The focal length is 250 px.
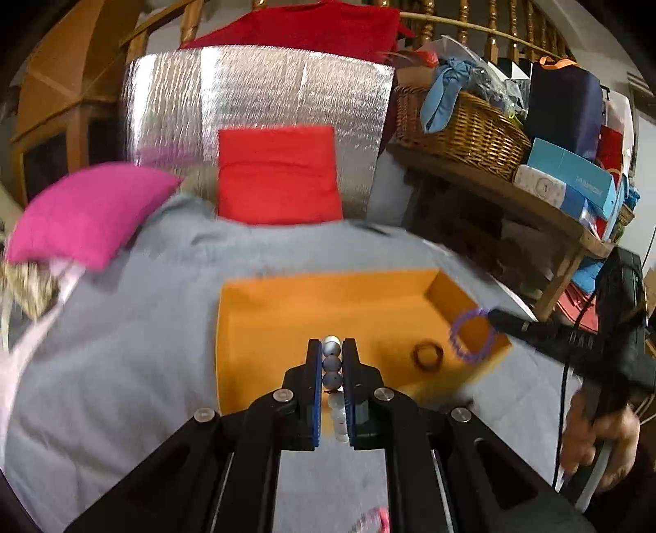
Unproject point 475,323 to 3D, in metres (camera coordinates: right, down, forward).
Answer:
(0.234, 0.066, 0.345)

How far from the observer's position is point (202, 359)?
11.11 inches

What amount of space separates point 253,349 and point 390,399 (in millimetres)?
263

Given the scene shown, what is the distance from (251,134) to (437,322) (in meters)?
0.79

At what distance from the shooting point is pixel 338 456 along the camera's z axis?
20.7cm

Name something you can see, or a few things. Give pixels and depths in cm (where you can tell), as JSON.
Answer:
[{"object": "blue cartons", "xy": [574, 181]}, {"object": "orange box", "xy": [287, 312], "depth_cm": 36.9}]

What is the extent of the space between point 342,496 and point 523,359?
377 millimetres

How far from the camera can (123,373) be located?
0.23 metres

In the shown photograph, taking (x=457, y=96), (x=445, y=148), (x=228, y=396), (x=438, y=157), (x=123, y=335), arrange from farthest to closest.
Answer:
(x=438, y=157)
(x=445, y=148)
(x=457, y=96)
(x=123, y=335)
(x=228, y=396)

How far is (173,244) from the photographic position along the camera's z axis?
0.44 meters

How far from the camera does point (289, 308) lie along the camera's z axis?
370 mm

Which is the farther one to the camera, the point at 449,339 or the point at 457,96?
the point at 457,96

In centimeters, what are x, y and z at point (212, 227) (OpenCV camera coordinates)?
(-26.5, -12.4, 53.0)

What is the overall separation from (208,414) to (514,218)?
995 mm

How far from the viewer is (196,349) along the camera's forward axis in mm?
293

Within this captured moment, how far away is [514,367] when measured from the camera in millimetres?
316

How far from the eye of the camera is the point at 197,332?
0.32 meters
